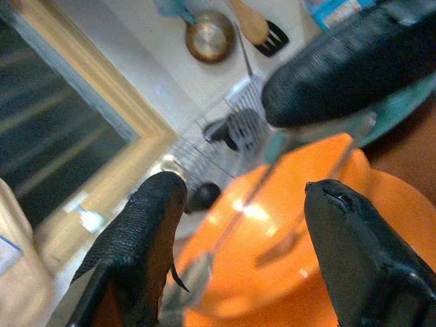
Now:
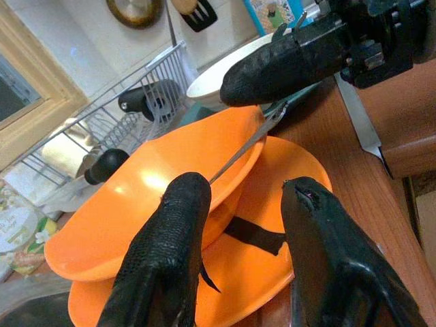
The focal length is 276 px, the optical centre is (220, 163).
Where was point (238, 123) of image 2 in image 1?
[330, 159]
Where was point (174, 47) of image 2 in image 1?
[250, 77]
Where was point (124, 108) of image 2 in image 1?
[209, 140]
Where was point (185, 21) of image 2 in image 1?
[258, 50]
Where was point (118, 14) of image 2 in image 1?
[196, 54]
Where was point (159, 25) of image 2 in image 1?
[233, 58]
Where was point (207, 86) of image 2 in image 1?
hidden
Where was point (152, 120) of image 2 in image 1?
[236, 149]
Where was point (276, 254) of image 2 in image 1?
hidden
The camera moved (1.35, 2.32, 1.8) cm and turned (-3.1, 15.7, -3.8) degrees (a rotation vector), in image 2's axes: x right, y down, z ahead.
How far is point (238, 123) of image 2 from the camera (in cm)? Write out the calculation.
Same point in image 1: (330, 159)
Lens distortion: small
Without the rotation = (330, 159) rotated by (3.1, -15.7, 3.8) degrees = (250, 149)
Parallax in y = 149 - 123 = 26 px
Pixels from centre = 149 - 163 = -14 px
Depth = (focal length * move down - pixels from centre * move ahead) / parallax = (276 * 2.32 - (-14) * 1.8) / 26 = (640.32 - (-25.2)) / 26 = 665.52 / 26 = 25.6 cm
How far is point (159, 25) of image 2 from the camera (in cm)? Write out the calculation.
Same point in image 1: (233, 58)
Lens distortion: small
Without the rotation = (233, 58) rotated by (3.1, -15.7, 3.8) degrees = (164, 37)
Parallax in y = 37 - 25 = 12 px
Pixels from centre = 37 - 163 = -126 px
Depth = (focal length * move down - pixels from centre * move ahead) / parallax = (276 * 2.32 - (-126) * 1.8) / 12 = (640.32 - (-226.8)) / 12 = 867.12 / 12 = 72.3 cm
